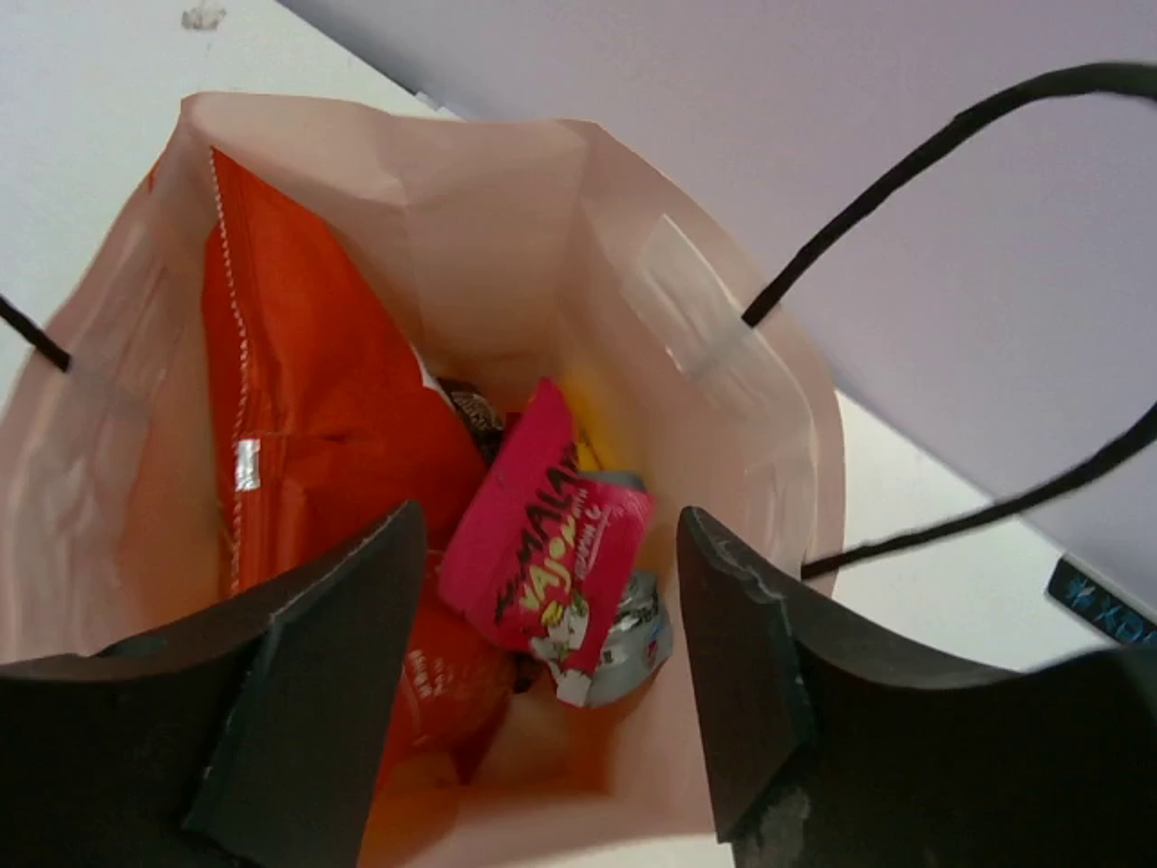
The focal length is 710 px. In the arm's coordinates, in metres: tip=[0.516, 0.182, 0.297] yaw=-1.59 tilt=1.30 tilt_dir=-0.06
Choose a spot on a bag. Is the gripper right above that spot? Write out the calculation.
Bag: pixel (528, 252)
Going straight down, the gripper lands at: (519, 610)
Offset right in the picture ≈ -0.004 m
Offset up in the picture ≈ 0.116 m
Picture right, in the arm's axes = (cos(yaw), sin(yaw)) = (cos(-1.59), sin(-1.59)) = (-0.019, -1.000)
Picture up, in the arm's axes = (-sin(yaw), cos(yaw)) = (1.000, -0.019)
Move = offset right × picture right + offset up × picture up = -0.004 × (-0.019, -1.000) + 0.116 × (1.000, -0.019) = (0.116, 0.002) m
Goal = tip + move = (0.516, 0.182) + (0.116, 0.002) = (0.632, 0.184) m
Distance to move = √(0.116² + 0.002²) = 0.116 m
Lined up (within 0.02 m)? 0.116 ≥ 0.02, so no
